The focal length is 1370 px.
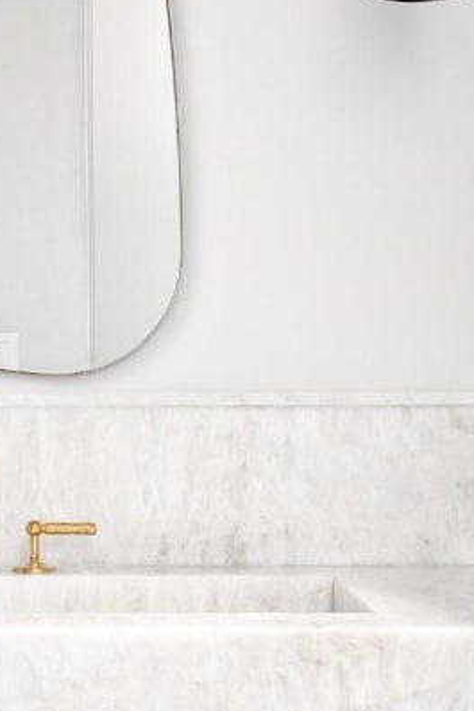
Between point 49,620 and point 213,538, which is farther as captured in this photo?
point 213,538

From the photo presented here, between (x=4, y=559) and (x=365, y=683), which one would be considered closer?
(x=365, y=683)

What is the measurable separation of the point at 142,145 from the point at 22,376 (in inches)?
15.0

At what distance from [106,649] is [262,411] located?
70 cm

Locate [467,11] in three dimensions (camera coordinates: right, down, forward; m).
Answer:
(0.34, -0.50, 2.08)

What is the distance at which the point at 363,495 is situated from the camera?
79.5 inches

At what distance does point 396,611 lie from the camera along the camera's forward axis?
1.53 meters

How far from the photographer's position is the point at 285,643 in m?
1.38

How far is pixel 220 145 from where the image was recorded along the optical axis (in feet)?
6.74

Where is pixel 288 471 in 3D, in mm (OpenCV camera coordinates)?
(75, 171, 2014)

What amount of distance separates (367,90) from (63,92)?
0.45m

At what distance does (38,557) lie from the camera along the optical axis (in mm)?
1938

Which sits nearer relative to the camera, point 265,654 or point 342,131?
point 265,654

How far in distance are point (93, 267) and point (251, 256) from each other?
0.24 meters

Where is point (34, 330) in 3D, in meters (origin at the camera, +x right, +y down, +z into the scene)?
(-0.30, -0.04, 1.99)

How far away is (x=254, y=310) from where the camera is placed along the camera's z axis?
6.73ft

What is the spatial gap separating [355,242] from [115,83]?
42cm

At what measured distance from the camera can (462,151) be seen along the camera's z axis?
81.7 inches

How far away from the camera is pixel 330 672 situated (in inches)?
54.6

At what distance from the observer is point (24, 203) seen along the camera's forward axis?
1994mm

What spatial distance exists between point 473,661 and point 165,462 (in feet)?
2.34
